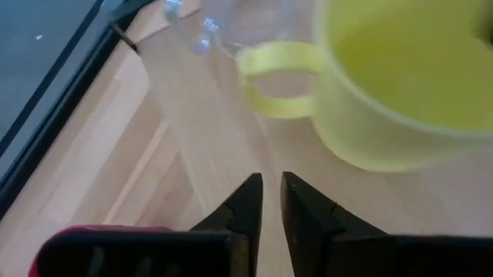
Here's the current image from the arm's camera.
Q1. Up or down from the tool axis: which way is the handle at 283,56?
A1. up

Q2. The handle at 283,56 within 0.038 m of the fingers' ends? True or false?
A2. false

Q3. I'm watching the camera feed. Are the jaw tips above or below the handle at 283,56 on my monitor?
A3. below

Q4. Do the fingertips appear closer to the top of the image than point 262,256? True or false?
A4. true

